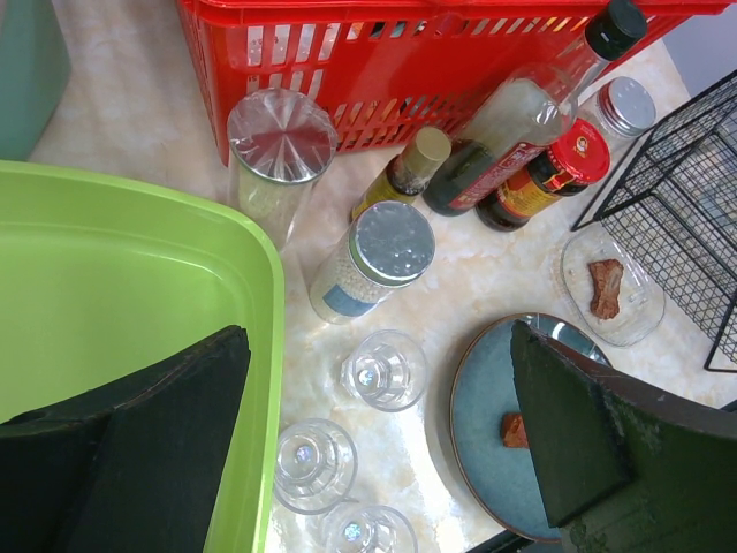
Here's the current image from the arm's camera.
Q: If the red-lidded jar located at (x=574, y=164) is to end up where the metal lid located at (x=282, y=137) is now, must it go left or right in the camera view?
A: left
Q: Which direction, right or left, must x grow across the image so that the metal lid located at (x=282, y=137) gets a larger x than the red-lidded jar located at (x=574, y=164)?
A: left
